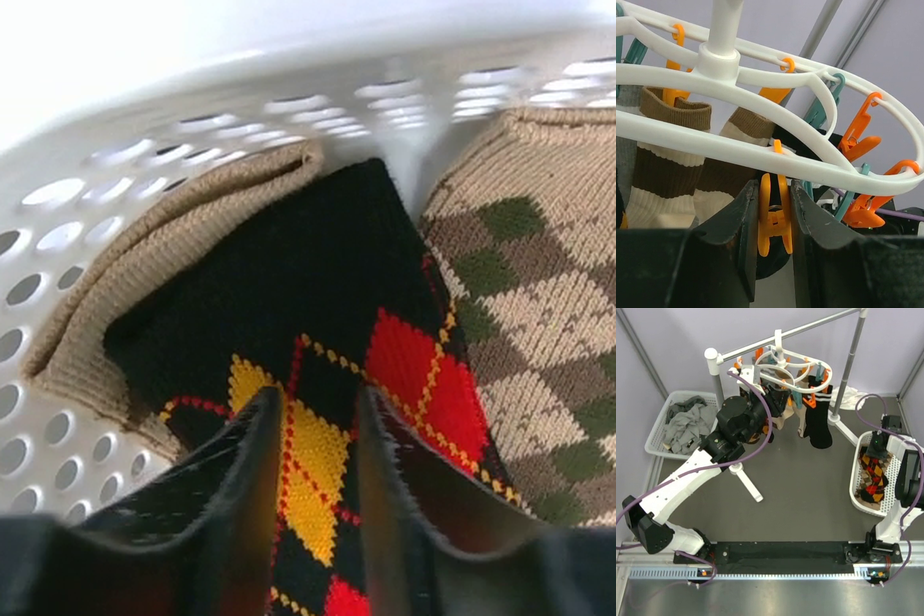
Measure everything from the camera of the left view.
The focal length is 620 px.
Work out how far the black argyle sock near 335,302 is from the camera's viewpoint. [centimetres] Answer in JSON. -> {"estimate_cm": 13.2}
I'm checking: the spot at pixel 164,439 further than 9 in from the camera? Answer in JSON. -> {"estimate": false}
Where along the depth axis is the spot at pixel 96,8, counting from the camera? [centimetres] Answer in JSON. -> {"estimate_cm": 6.4}
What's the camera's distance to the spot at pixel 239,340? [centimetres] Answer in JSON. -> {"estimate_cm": 13.6}
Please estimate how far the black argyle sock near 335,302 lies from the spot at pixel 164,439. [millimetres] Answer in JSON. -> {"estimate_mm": 55}
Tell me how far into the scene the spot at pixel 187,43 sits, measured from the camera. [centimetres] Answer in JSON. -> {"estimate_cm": 6.6}
